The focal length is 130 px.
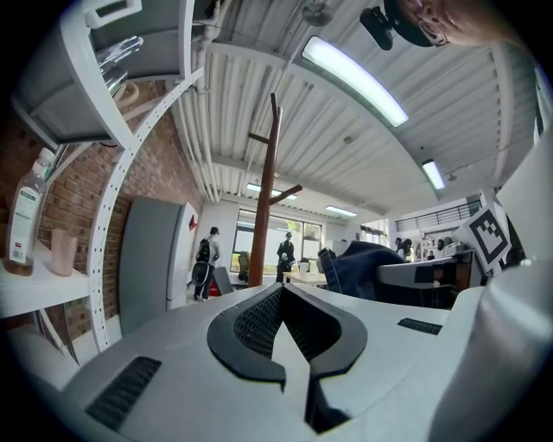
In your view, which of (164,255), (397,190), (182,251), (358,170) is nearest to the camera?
(164,255)

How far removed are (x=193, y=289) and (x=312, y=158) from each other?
3.846 metres

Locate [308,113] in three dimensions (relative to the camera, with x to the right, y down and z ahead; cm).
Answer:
(39.6, -140.8, 141.9)

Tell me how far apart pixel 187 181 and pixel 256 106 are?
1848mm

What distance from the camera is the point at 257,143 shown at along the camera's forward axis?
2011 mm

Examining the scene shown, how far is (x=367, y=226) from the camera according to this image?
4.530 m

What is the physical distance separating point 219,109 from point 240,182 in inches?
80.39

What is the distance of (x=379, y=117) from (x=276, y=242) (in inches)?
161.05

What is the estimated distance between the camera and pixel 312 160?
7.649 ft

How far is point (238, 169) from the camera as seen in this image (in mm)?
2482

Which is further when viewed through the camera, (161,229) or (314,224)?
(314,224)

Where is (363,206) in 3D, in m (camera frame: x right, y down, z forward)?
(2.556, -0.404, 3.550)

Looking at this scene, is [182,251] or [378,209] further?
[378,209]

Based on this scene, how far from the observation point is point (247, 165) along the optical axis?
8.206 feet

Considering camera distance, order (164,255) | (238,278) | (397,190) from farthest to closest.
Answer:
(238,278) → (397,190) → (164,255)

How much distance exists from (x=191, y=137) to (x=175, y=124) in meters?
0.277

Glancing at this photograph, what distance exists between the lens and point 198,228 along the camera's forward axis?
3.594 meters

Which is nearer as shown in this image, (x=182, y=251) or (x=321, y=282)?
(x=182, y=251)

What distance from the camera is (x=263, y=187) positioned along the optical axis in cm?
32.2

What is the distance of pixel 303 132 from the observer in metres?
1.747

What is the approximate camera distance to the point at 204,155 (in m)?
1.999

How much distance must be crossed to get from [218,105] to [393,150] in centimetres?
281.0

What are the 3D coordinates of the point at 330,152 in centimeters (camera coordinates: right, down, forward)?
(90.8, -119.4, 206.3)
